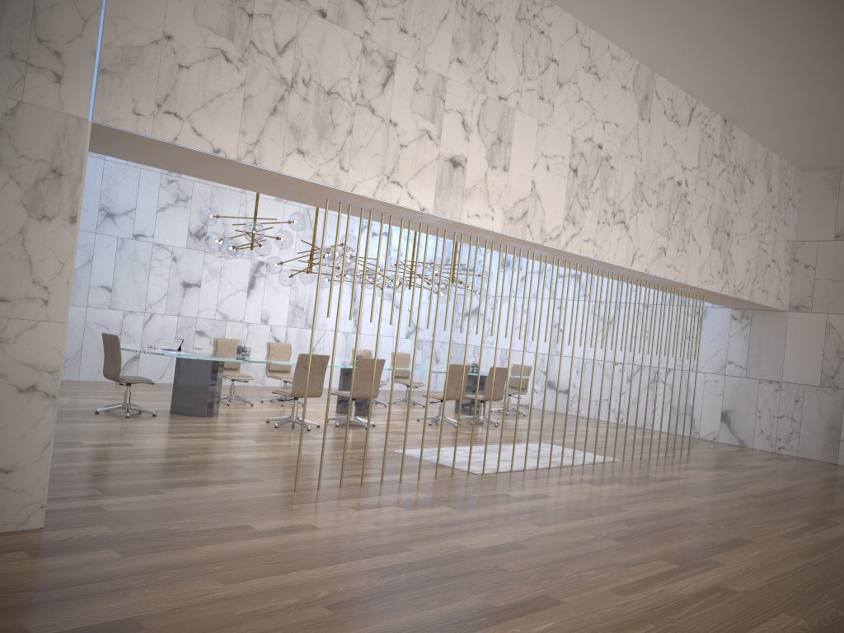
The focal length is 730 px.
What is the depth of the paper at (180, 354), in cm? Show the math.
Opposite edges: (165, 353), (193, 354)
True size ≈ 34.7 cm
Apparent size = √((193 - 165)² + (354 - 353)²) = 28 px
Depth = focal length · true size / apparent size = 730 · 34.7 / 28 = 904.7 cm
